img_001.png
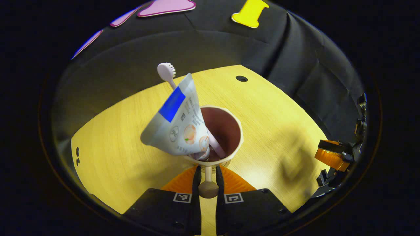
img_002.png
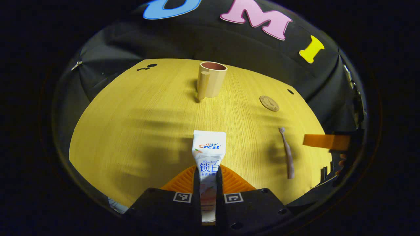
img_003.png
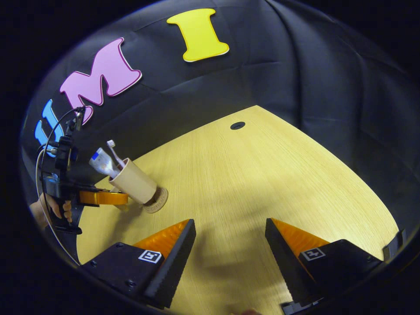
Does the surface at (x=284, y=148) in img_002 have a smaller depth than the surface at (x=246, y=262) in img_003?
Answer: No.
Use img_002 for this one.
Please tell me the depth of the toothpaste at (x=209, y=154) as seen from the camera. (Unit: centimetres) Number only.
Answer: 12.8
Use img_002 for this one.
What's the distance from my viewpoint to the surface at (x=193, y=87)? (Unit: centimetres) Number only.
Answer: 32.4
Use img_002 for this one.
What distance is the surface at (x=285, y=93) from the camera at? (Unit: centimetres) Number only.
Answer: 47.8
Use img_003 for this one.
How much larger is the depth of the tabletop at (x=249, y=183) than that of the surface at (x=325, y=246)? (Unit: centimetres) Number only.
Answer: 20.8
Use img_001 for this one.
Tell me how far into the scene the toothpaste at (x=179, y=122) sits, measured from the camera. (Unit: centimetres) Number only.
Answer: 5.6
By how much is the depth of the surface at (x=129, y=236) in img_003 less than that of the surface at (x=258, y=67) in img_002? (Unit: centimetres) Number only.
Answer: 24.2
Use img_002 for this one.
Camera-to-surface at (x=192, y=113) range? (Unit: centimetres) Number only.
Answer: 25.4
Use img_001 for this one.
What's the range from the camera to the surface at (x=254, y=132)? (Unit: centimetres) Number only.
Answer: 26.0
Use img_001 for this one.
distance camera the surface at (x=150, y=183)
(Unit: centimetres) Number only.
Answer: 16.3
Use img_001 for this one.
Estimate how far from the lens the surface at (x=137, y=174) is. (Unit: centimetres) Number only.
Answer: 16.9
